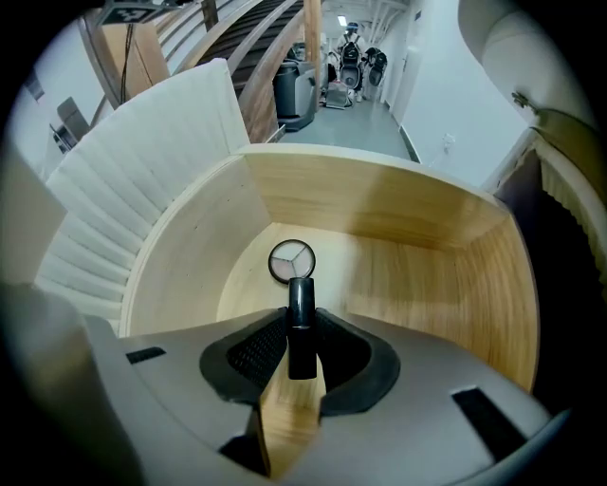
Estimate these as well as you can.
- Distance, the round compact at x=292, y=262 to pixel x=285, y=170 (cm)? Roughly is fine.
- In the real scene, the round compact at x=292, y=262 and pixel x=285, y=170 are separated by 9 cm, point to point.
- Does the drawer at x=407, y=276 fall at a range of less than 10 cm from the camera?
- no
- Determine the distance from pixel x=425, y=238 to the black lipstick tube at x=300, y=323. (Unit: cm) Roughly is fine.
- Pixel x=425, y=238 and the black lipstick tube at x=300, y=323 sit about 17 cm from each other.
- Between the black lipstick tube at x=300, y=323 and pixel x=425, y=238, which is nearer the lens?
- Between the black lipstick tube at x=300, y=323 and pixel x=425, y=238, the nearer to the camera turns out to be the black lipstick tube at x=300, y=323.
